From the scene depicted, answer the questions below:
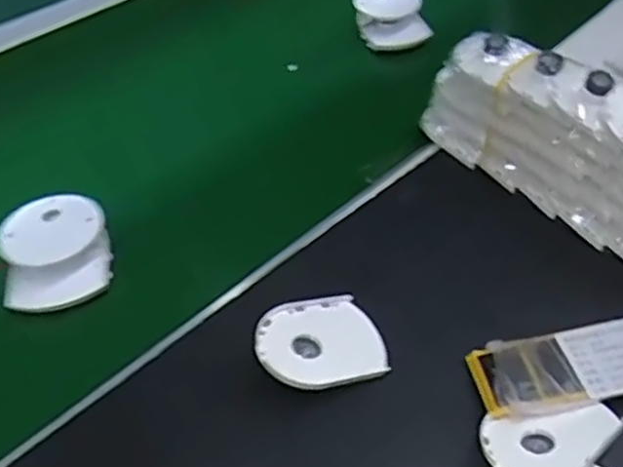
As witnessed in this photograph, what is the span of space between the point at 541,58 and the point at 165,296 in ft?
1.63

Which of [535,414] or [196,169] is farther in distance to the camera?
[196,169]

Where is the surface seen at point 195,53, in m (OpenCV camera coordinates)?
(-0.126, -0.200, 0.795)

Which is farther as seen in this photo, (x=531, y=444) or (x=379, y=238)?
(x=379, y=238)

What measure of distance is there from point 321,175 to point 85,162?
0.864 feet

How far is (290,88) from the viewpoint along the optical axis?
0.76 m

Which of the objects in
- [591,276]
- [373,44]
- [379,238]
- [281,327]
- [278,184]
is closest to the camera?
[281,327]

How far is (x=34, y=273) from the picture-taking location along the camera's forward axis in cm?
49.8

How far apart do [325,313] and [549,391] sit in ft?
0.47

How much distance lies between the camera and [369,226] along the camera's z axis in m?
0.54

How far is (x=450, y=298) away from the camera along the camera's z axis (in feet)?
1.70

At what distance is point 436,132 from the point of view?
0.56 metres

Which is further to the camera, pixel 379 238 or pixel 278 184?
pixel 278 184

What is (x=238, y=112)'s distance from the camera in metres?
0.79

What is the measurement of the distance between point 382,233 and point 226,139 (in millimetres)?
317

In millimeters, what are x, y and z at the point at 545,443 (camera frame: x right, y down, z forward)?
(126, 113, 373)

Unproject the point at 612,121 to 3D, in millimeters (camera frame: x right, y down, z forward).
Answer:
(191, -71, 426)

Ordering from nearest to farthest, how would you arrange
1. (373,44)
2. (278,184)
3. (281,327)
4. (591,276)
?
1. (281,327)
2. (591,276)
3. (373,44)
4. (278,184)

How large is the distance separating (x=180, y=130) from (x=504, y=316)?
17.72 inches

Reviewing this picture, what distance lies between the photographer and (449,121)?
1.798ft

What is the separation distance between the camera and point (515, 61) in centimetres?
48.2

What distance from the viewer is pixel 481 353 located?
423 mm

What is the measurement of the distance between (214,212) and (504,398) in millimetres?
480
